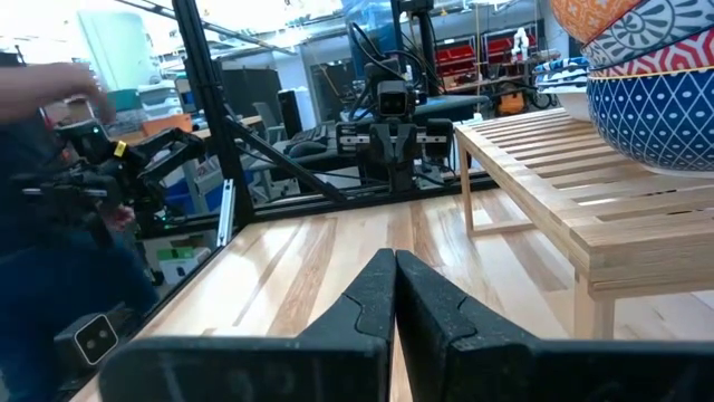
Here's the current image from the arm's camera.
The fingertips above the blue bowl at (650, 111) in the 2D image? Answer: No.
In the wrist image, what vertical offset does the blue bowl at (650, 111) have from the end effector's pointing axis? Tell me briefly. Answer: Looks like 0.033 m up.
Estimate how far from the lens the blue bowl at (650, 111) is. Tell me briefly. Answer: I'd say 0.198 m.
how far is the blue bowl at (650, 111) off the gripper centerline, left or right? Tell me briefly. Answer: Something like 0.147 m to the right.
